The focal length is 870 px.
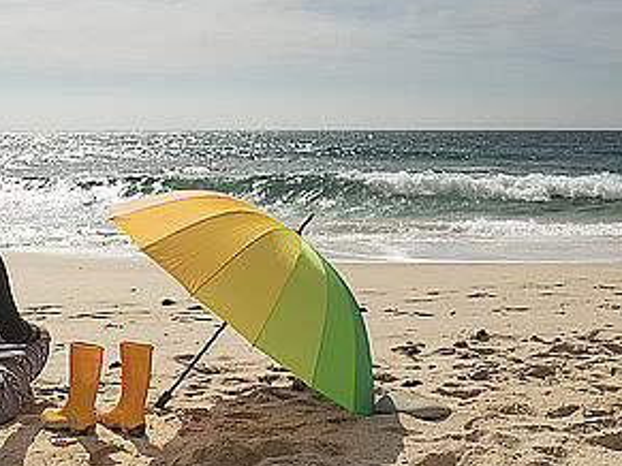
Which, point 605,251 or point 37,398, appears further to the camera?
point 605,251

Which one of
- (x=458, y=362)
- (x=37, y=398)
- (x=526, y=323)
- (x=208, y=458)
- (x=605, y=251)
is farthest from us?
(x=605, y=251)

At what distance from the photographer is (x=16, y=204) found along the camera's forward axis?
2199 cm

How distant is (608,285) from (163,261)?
5.96 meters

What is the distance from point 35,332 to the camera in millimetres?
4232

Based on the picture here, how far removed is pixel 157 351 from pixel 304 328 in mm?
2113

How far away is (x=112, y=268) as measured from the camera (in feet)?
32.2

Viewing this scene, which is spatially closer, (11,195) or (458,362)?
(458,362)

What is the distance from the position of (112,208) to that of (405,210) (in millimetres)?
15920

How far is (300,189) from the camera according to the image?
23.5 meters

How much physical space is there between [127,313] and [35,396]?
239 centimetres

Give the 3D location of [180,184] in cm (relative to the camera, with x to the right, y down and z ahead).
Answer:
(-390, -144, 2578)

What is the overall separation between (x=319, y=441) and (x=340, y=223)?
13.2 m

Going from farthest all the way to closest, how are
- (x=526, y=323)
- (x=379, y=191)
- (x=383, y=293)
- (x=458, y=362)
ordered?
1. (x=379, y=191)
2. (x=383, y=293)
3. (x=526, y=323)
4. (x=458, y=362)

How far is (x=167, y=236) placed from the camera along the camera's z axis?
3862 millimetres

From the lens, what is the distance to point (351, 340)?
4138 millimetres

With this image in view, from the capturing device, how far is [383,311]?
7.21m

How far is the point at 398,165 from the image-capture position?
33158mm

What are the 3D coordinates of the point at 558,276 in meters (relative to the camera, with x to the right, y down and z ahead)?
(2.57, 0.45, 9.25)

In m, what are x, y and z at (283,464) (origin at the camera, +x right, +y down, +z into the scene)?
(-0.12, 0.98, 3.73)

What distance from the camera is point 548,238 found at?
14.0 meters

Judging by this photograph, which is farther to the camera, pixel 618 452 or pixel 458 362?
pixel 458 362

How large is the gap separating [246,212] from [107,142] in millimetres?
60018
